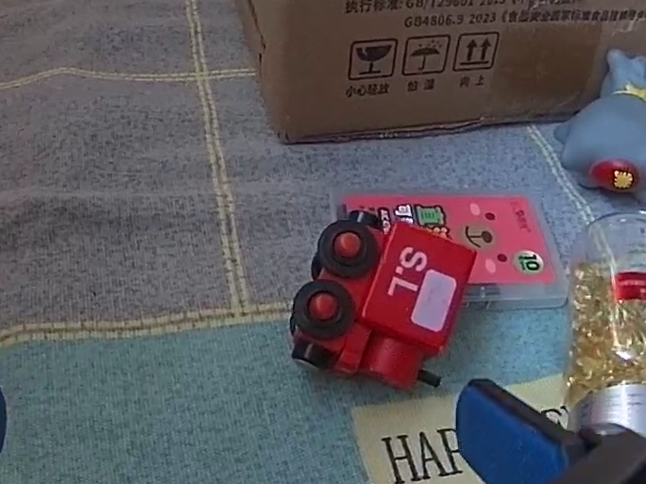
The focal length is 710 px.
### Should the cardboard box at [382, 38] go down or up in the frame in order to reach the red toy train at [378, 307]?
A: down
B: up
A: down

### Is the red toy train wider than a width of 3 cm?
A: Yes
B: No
A: Yes

